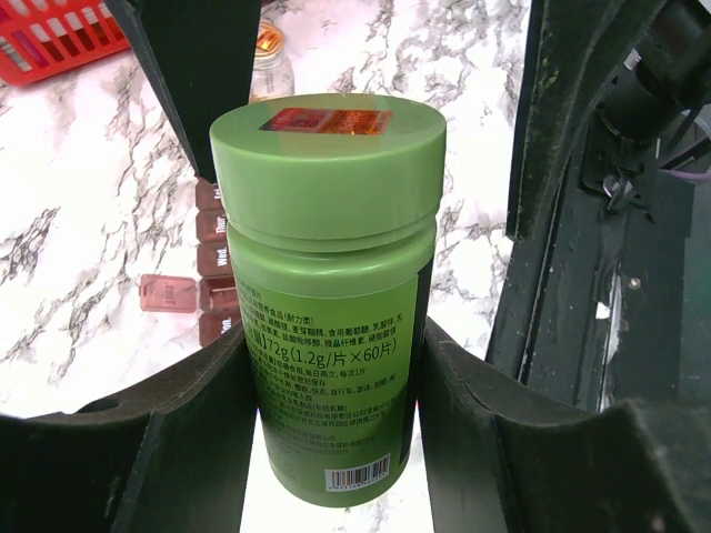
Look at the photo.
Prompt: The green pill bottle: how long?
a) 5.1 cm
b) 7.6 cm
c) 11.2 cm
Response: c)

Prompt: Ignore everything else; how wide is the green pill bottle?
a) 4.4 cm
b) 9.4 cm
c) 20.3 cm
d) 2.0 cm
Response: a)

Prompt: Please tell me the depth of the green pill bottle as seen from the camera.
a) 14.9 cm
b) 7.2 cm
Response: b)

